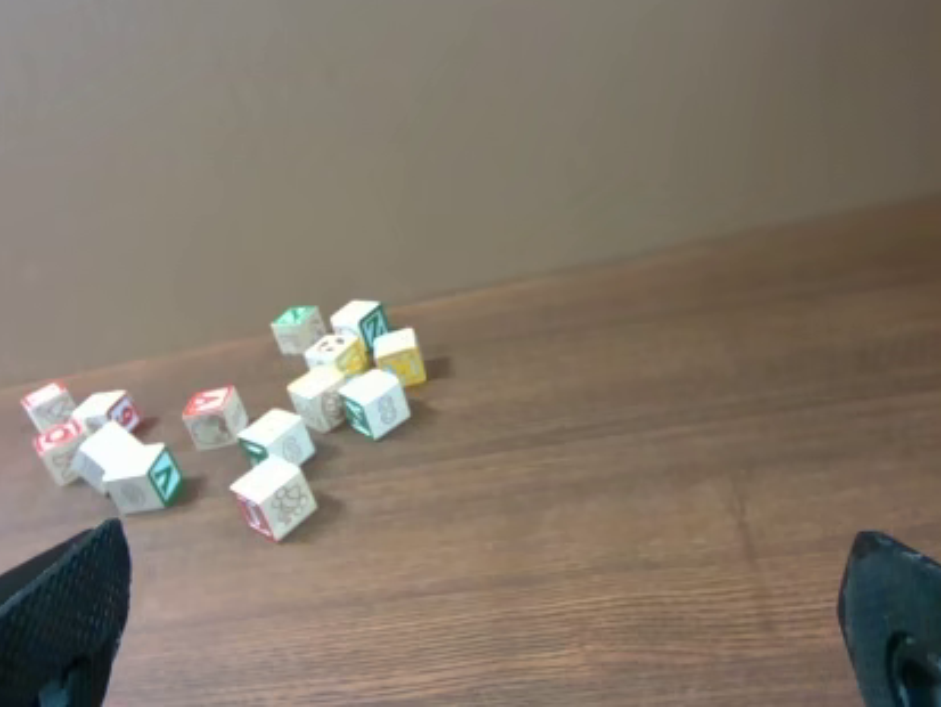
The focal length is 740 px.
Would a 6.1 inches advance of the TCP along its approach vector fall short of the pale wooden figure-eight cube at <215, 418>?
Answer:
yes
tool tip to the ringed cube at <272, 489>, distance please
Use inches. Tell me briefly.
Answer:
Around 13.0 inches to the ringed cube at <272, 489>.
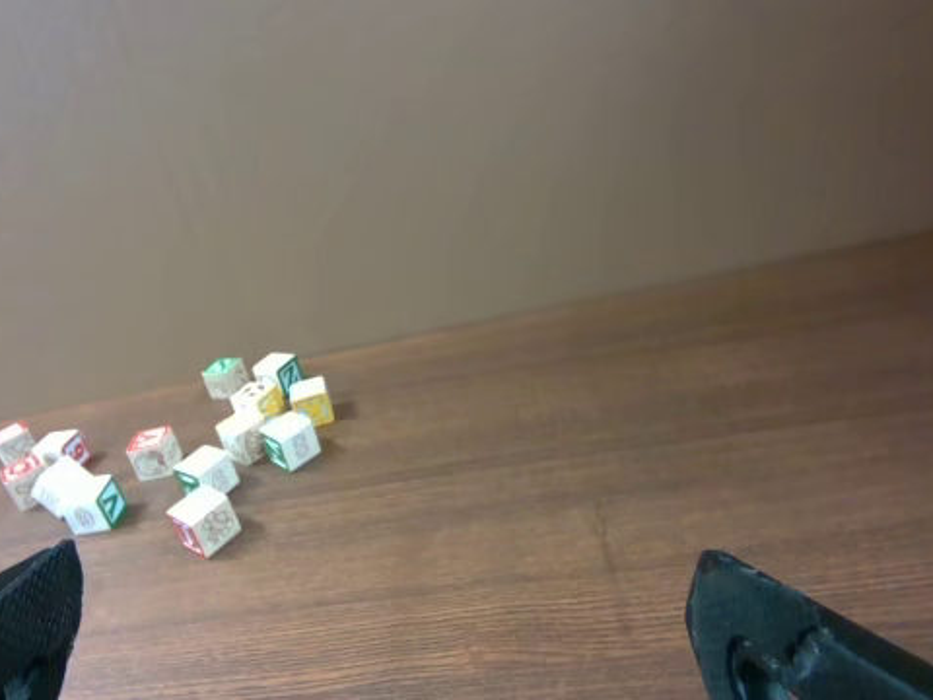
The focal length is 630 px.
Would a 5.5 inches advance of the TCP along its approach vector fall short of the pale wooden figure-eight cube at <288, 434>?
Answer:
yes
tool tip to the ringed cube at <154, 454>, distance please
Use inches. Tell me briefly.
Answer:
Around 17.4 inches to the ringed cube at <154, 454>.
